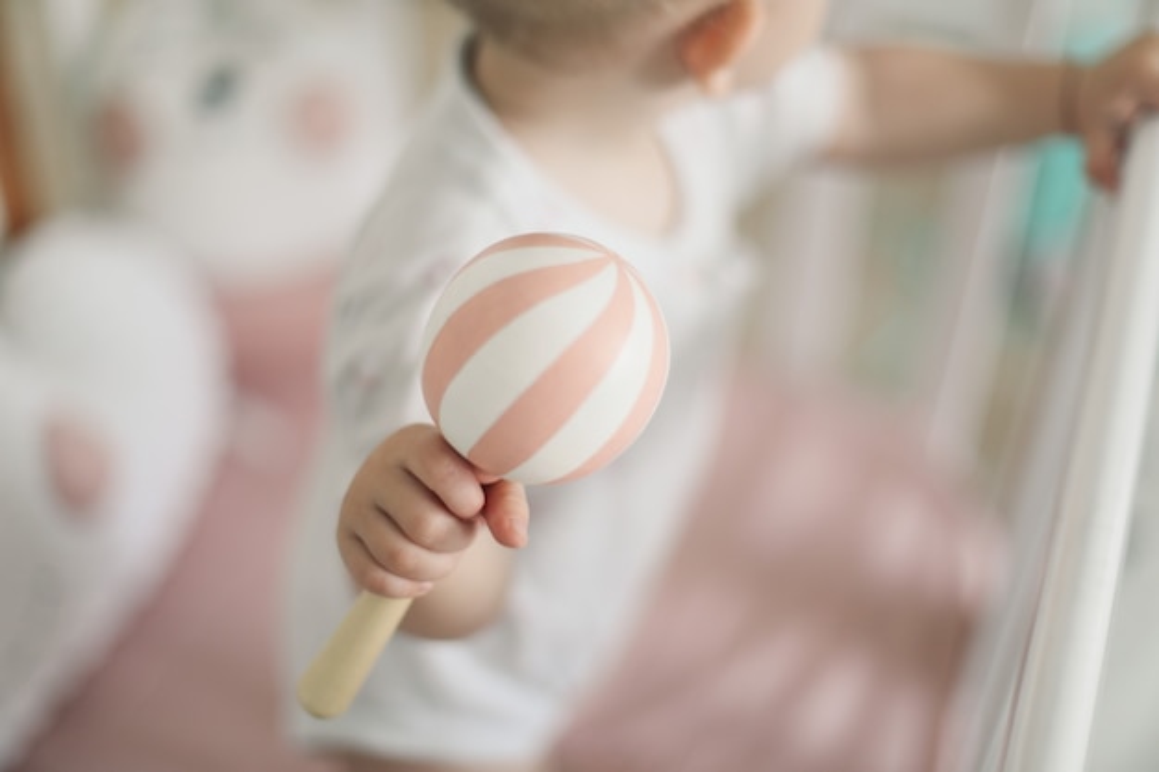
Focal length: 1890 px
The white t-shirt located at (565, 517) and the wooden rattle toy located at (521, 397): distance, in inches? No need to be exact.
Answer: 11 inches
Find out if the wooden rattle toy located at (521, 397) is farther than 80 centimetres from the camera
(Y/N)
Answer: N
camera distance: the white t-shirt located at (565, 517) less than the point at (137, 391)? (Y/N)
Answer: Y
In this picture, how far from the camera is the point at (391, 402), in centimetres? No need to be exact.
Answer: 62 centimetres
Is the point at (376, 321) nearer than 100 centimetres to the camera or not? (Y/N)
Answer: Y
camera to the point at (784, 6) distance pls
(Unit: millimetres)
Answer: 614 millimetres
